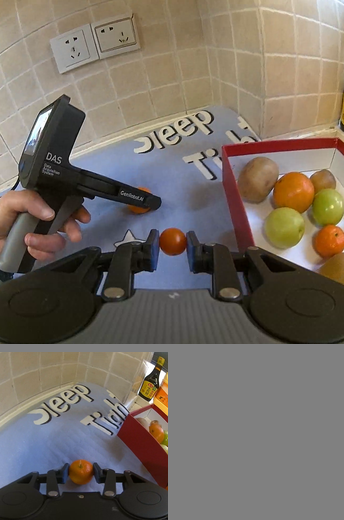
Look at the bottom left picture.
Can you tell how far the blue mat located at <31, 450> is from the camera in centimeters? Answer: Approximately 15.9 centimeters.
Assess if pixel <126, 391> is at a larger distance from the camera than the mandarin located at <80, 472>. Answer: Yes
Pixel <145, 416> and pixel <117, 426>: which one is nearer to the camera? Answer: Going with pixel <117, 426>.
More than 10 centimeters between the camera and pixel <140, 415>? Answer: Yes
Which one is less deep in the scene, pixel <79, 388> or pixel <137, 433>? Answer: It's pixel <137, 433>.
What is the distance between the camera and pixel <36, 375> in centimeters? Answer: I'd estimate 18.5 centimeters.
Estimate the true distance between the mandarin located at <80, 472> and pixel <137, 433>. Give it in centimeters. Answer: They're about 13.7 centimeters apart.
